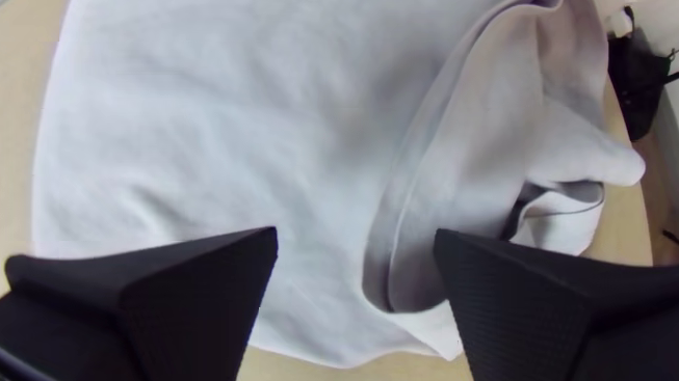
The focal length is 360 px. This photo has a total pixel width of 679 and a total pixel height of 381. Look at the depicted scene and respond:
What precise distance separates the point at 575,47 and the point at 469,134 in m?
0.085

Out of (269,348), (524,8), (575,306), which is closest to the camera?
(575,306)

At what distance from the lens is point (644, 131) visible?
1002mm

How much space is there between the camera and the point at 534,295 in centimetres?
6.3

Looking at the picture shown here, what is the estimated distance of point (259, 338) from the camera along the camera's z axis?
0.481 feet

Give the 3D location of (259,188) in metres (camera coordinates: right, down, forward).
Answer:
(-0.032, 0.000, 0.142)

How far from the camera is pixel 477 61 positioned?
0.126m

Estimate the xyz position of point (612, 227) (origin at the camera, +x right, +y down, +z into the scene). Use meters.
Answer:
(0.178, 0.031, 0.184)

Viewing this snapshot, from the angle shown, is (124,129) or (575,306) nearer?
(575,306)

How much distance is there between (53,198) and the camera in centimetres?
13.4

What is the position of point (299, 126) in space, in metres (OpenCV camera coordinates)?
(-0.016, -0.025, 0.138)

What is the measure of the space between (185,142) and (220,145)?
1.6 cm

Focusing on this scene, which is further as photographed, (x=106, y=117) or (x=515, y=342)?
(x=106, y=117)

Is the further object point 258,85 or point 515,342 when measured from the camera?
point 258,85

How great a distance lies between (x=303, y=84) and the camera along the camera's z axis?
0.447 feet

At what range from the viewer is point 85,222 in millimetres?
138

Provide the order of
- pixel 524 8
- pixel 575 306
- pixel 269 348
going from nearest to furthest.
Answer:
pixel 575 306 < pixel 524 8 < pixel 269 348

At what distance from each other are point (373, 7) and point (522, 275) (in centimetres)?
12.3

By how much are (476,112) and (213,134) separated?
105 millimetres

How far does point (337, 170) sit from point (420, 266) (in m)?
0.051

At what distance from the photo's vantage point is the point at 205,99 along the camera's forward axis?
134mm

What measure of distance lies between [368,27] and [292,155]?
6.2 cm

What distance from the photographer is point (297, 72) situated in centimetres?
13.6
